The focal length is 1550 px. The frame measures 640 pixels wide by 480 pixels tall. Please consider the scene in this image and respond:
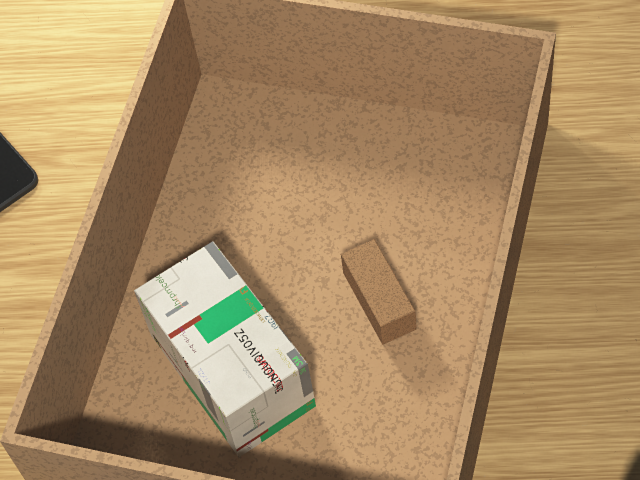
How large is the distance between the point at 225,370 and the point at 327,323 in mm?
123

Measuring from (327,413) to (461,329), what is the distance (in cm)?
12.1

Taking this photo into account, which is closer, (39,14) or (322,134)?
(322,134)

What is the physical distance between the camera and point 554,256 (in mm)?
1200

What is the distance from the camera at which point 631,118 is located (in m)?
1.26

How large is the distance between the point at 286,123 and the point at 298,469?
0.30 metres

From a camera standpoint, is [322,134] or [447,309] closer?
[447,309]

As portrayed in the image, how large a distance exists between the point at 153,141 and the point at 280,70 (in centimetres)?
13.2

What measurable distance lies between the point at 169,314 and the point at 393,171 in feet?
0.79

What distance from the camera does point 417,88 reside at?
49.25 inches

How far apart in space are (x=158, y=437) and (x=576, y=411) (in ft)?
1.01

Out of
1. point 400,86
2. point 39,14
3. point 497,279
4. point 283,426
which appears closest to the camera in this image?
point 497,279

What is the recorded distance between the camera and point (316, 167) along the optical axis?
1254 millimetres

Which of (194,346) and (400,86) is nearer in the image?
(194,346)

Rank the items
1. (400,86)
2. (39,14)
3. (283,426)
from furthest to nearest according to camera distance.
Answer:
(39,14) → (400,86) → (283,426)

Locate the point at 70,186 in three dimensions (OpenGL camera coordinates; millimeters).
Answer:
(-203, 44, -1267)

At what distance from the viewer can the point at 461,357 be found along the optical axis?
45.65 inches

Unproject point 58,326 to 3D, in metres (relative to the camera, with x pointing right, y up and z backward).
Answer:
(-0.181, -0.060, -1.075)

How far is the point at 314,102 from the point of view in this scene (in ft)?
4.22

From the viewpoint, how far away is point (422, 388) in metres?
1.15

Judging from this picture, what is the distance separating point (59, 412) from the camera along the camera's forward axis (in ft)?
3.64

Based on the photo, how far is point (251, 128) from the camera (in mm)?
1279

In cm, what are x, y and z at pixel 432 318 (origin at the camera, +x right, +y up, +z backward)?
(8.5, -5.9, -117.8)
